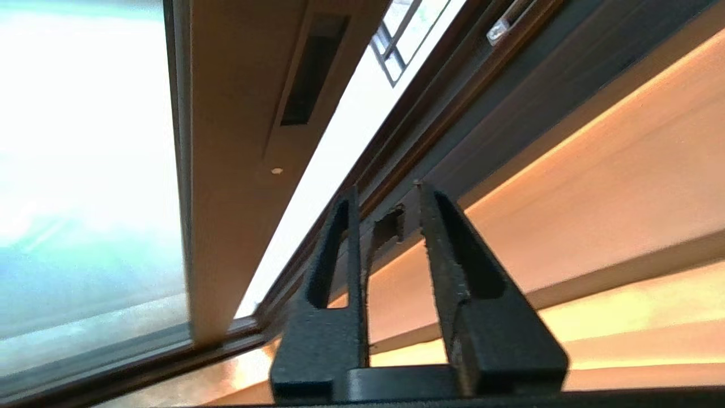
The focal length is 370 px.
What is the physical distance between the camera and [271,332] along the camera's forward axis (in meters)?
1.11

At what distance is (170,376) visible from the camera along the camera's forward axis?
100.2 cm

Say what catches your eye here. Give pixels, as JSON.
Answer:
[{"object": "recessed lock plate", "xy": [311, 68]}]

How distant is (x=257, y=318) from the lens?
3.740 feet

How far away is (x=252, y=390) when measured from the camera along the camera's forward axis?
1062mm
